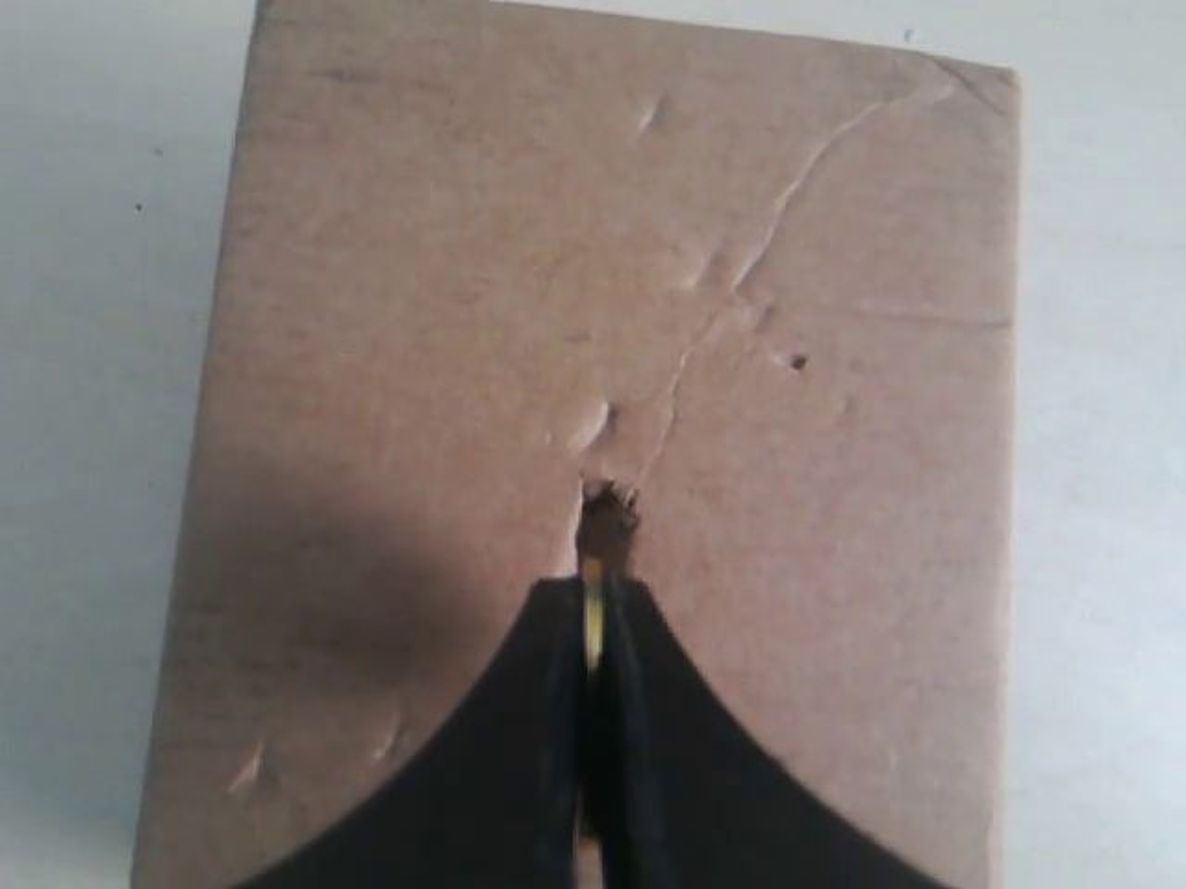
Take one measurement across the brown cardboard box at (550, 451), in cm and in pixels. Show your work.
Real size ≈ 13.1 cm
Opposite edges: (197, 441), (1008, 465)
Size in pixels = √((1008 - 197)² + (465 - 441)²) = 811 px
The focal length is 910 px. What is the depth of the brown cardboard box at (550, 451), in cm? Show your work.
Distance from the camera = focal length × real size / size in pixels = 910 × 13.1 / 811 = 14.7 cm
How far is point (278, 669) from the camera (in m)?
0.139
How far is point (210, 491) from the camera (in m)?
0.141
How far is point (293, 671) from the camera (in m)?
0.139
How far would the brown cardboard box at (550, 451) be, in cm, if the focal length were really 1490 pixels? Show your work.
Distance from the camera = focal length × real size / size in pixels = 1490 × 13.1 / 811 = 24.1 cm
